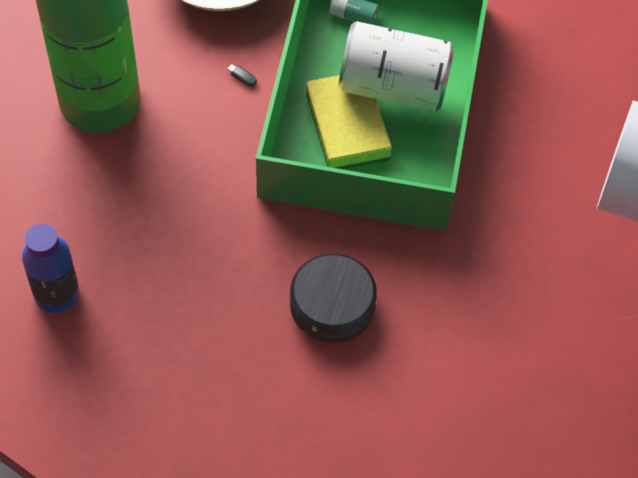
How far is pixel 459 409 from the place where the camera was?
4.668 ft

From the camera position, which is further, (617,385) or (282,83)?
(282,83)

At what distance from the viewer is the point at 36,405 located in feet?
4.641

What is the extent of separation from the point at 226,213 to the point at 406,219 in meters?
0.185

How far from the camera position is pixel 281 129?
1577 mm

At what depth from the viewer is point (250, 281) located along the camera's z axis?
1.487m

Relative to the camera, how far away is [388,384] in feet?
4.705

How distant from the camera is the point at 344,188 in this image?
148.9cm

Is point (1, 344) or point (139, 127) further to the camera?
point (139, 127)

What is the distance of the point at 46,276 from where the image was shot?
1.400 metres

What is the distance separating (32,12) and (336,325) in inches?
20.73

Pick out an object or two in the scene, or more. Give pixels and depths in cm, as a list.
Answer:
- plug [242,75]: 160.5 cm
- battery [355,10]: 163.1 cm

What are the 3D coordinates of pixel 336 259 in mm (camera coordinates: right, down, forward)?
(17, 20, 1462)

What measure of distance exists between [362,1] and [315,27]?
0.060 m

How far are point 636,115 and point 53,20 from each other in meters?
0.555

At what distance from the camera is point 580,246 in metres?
1.517

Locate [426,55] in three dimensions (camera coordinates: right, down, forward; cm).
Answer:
(11.0, -18.8, 151.5)

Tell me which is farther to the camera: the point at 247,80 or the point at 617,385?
the point at 247,80
